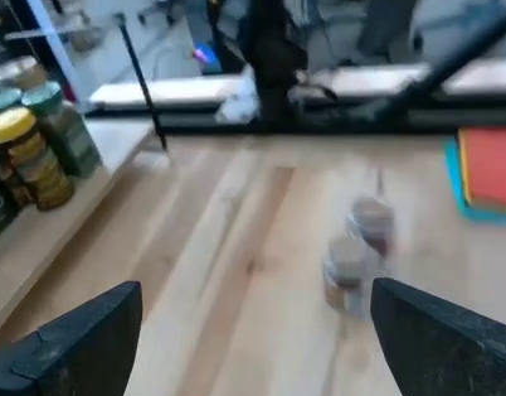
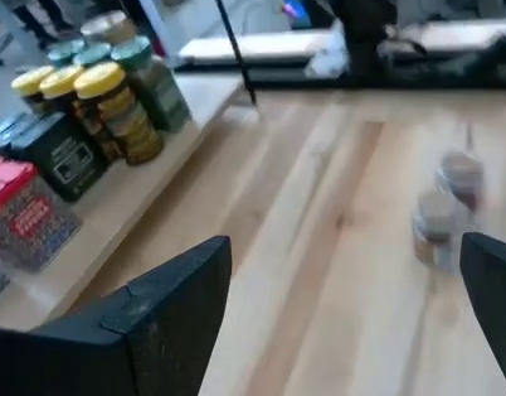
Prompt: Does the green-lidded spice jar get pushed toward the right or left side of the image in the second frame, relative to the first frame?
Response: right

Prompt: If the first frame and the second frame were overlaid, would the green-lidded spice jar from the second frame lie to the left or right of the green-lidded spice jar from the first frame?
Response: right

